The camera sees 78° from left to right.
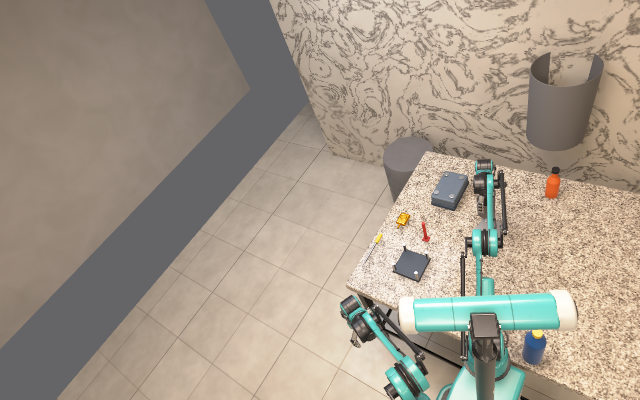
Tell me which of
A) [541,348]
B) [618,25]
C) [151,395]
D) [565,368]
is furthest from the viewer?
[151,395]

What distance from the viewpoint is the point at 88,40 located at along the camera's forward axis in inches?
146.74

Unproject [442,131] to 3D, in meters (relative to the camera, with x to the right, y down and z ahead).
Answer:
(0.923, -0.516, 2.983)

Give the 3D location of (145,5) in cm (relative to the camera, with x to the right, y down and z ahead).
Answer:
(-178.9, -199.5, 405.8)

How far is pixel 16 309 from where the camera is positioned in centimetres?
383.1

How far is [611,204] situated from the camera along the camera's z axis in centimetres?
194.7

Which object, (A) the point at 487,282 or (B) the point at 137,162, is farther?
(B) the point at 137,162

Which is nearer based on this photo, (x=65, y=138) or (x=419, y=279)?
(x=419, y=279)

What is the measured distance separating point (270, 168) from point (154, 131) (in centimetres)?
143.5

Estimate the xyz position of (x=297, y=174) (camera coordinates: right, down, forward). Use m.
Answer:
(-0.231, -0.262, 4.069)

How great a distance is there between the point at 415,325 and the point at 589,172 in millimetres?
2289

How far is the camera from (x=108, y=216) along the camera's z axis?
4.322m

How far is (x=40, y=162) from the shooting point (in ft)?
12.046

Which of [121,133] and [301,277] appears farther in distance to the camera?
[121,133]

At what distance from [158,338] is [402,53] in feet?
9.653

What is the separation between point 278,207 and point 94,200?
6.526ft

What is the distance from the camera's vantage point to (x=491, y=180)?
1607 millimetres

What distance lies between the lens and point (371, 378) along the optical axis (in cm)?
259.7

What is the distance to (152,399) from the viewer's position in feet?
9.791

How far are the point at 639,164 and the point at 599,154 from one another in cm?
20.5

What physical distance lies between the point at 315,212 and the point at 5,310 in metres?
3.091

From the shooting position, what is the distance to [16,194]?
3.586 meters

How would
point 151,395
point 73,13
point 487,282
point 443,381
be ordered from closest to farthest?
point 487,282 → point 443,381 → point 151,395 → point 73,13
